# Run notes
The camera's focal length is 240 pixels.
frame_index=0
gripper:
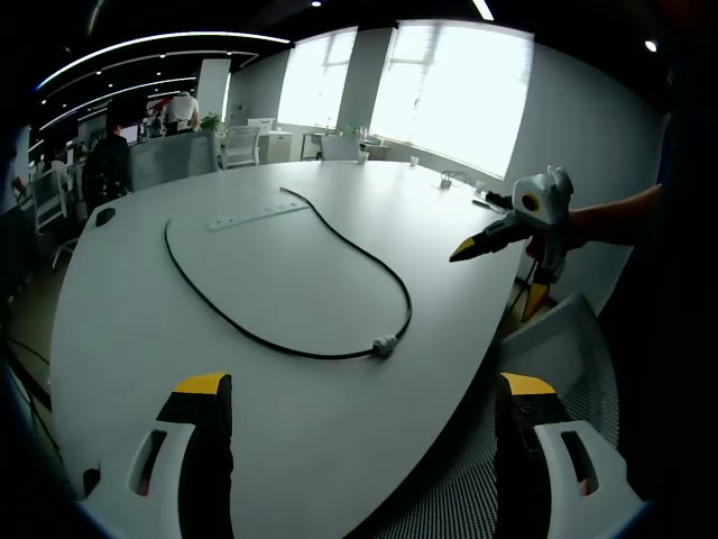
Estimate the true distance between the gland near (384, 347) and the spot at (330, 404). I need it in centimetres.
10.3 centimeters
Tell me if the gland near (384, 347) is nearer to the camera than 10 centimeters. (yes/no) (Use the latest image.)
No
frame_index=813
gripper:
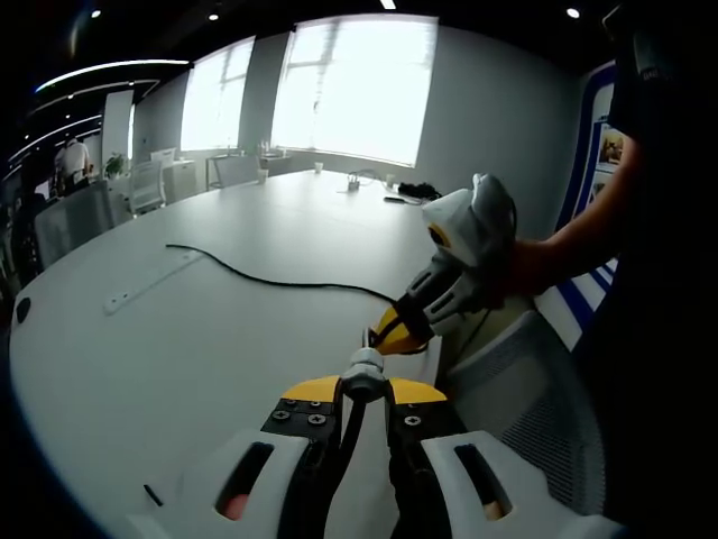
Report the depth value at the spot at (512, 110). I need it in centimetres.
150.3 centimeters
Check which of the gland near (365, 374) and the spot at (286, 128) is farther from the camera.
The spot at (286, 128)
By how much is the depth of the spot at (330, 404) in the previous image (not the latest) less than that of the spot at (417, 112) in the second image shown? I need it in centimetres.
173.4 centimeters
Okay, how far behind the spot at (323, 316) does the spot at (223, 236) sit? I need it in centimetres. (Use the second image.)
20.8 centimeters
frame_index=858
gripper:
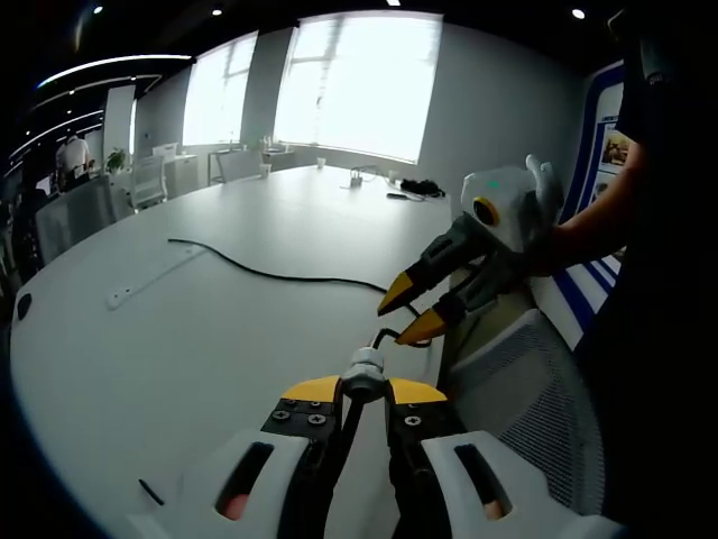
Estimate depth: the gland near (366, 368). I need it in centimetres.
11.5 centimeters
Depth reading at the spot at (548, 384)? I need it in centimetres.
17.6 centimeters
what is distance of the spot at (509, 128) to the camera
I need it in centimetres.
159.4 centimeters
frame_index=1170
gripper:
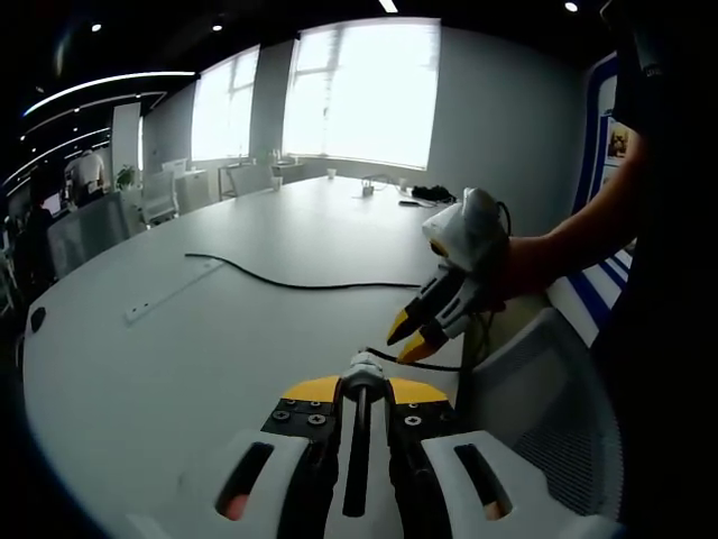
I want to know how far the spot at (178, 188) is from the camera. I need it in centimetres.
258.8 centimeters
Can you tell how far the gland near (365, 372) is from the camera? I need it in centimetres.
11.6 centimeters
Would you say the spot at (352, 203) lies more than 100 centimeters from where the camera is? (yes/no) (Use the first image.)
No
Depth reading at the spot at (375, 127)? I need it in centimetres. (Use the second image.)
219.5 centimeters
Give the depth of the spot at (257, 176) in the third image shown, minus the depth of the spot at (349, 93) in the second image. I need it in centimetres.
-77.7 centimeters
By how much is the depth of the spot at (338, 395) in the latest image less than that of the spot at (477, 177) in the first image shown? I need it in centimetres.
207.3 centimeters
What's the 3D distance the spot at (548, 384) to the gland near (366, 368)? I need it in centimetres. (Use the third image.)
21.9 centimeters
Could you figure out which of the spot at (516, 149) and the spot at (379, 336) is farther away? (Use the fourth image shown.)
The spot at (516, 149)
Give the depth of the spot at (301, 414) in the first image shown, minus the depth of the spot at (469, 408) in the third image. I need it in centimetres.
-5.8 centimeters
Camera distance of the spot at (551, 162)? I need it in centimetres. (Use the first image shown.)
153.1 centimeters
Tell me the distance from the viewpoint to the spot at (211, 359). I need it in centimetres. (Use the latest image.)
29.3 centimeters
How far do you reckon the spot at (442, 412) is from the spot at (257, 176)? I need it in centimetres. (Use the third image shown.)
157.6 centimeters
